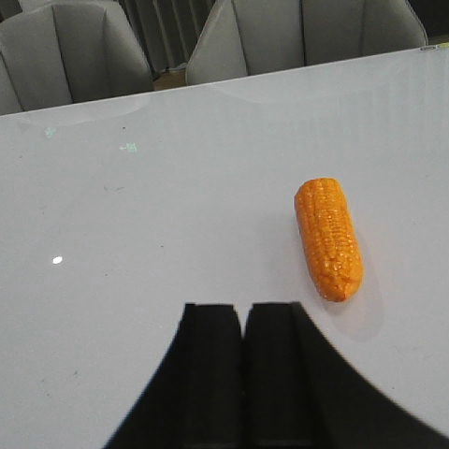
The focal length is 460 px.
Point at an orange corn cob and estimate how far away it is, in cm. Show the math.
Pixel: (330, 247)
Opposite edges: (303, 246), (353, 233)
Span in the image = √((353 − 303)² + (246 − 233)²) = 52 px
Real span ≈ 3.9 cm
Depth = focal length × real span / span in the image = 460 × 3.9 / 52 = 34.5 cm
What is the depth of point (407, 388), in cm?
27.2
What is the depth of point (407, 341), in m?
0.30
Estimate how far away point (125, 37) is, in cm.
109.7
